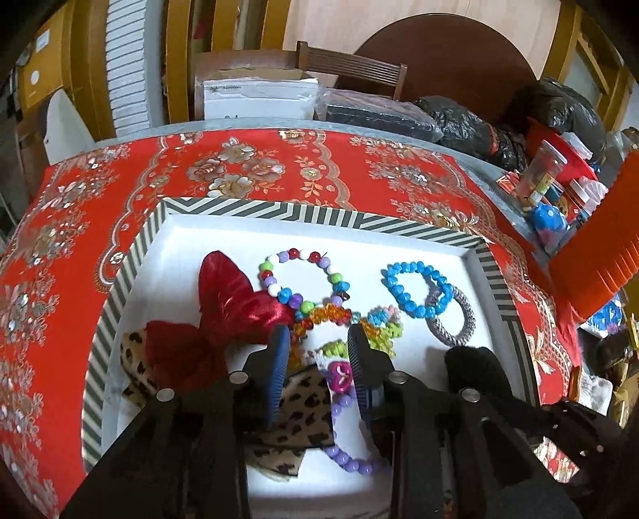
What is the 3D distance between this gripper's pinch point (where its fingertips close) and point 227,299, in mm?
63

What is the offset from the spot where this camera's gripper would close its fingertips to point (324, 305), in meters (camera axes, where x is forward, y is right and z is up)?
(0.056, 0.004, 0.006)

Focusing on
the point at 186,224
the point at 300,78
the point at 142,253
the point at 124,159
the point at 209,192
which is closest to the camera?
the point at 142,253

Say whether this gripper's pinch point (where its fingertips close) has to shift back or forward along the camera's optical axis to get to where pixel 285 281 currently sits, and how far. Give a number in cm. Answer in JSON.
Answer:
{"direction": "forward", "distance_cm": 6.4}

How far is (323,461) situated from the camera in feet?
0.389

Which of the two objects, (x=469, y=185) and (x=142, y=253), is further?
(x=469, y=185)

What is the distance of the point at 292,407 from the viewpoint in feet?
0.371

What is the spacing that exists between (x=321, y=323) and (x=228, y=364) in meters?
0.074

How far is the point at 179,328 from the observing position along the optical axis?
0.389 ft

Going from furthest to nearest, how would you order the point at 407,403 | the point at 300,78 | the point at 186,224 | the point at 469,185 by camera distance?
1. the point at 300,78
2. the point at 469,185
3. the point at 186,224
4. the point at 407,403

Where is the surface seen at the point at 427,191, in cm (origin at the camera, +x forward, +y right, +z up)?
(33.9, 16.5, 11.7)

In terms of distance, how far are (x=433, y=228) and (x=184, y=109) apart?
3.191 ft

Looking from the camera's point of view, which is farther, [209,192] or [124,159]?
[124,159]

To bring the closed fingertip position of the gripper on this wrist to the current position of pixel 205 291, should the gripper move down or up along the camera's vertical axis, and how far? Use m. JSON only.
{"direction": "up", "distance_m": 0.020}

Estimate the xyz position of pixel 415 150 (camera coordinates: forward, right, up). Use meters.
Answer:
(0.424, 0.191, 0.234)

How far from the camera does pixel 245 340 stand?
0.146m

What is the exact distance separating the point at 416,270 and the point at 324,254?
0.091 m

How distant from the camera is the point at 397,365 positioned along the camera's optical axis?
0.168 meters

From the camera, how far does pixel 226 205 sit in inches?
7.67

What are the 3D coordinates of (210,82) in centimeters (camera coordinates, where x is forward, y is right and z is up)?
(37.1, -23.3, 39.5)

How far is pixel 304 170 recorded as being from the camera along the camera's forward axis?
1.008ft

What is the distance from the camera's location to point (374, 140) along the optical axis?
40.1 cm

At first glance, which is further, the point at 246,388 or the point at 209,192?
the point at 209,192

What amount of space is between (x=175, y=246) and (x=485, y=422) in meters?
0.239

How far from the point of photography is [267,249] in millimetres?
209

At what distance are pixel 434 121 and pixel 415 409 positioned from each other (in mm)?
701

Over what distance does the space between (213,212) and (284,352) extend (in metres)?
0.150
